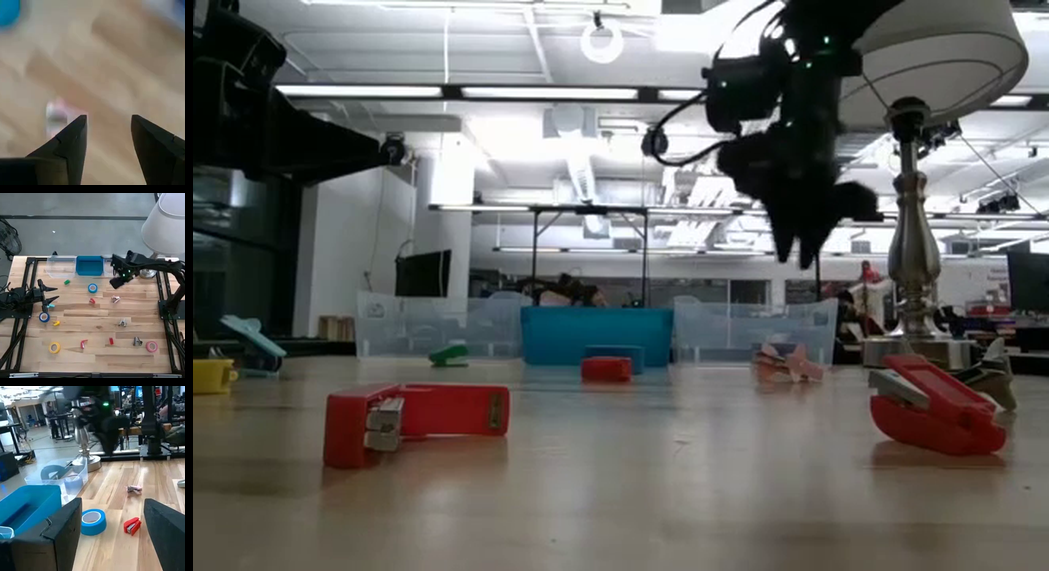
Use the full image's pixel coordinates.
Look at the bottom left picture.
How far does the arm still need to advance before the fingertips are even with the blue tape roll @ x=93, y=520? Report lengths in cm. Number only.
22.2
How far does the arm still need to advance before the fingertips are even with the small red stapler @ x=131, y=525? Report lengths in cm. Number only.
20.0
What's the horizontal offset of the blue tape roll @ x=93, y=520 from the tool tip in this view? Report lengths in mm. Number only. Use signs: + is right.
-24
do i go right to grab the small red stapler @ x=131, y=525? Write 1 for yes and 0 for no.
1
